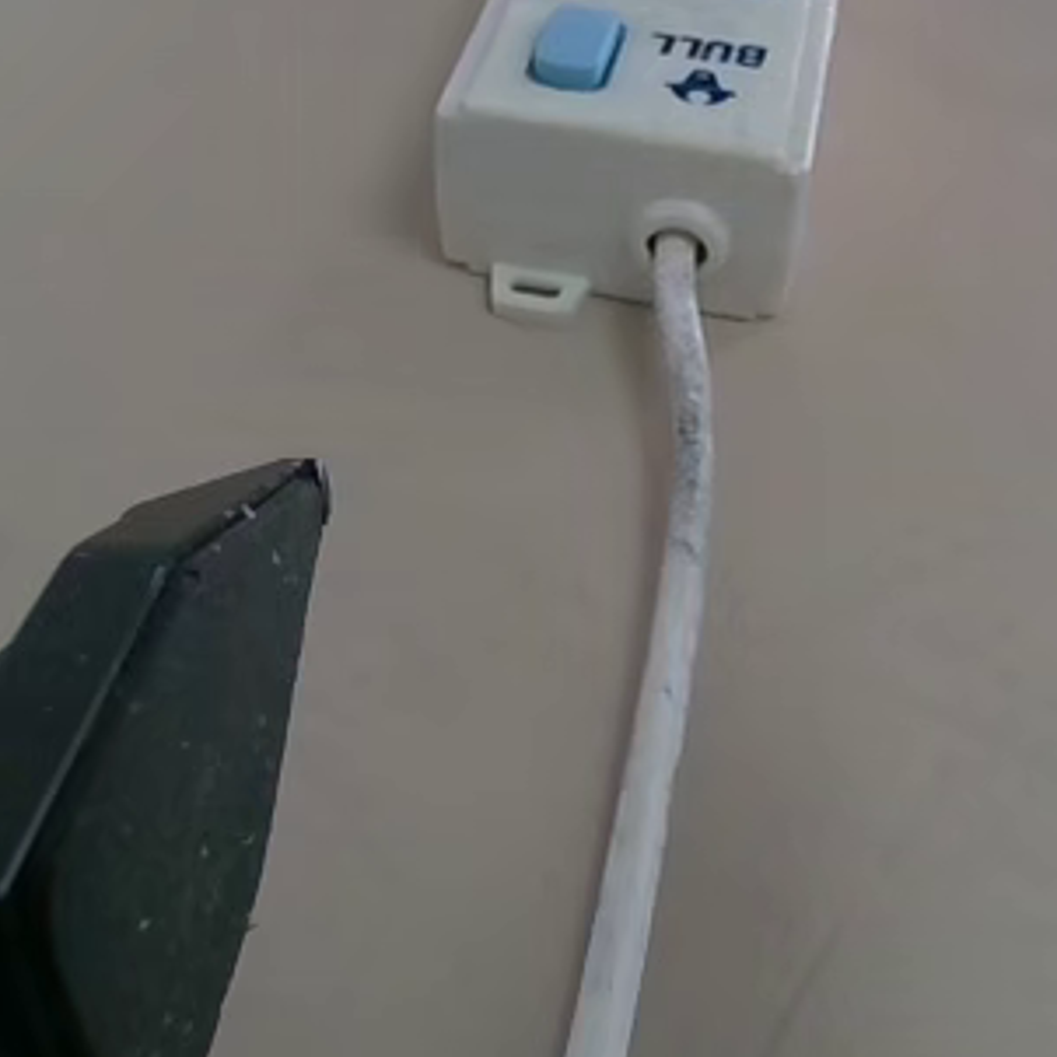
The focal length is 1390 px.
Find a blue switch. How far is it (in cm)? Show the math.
Location: (565, 47)
Opposite edges: (537, 39), (619, 59)
Size in pixels = √((619 − 537)² + (59 − 39)²) = 84 px
Physical size ≈ 1.3 cm
Distance from the camera = focal length × physical size / size in pixels = 1390 × 1.3 / 84 = 21.5 cm
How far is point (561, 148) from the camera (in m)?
0.21
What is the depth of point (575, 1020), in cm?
14.5
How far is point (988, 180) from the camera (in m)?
0.25
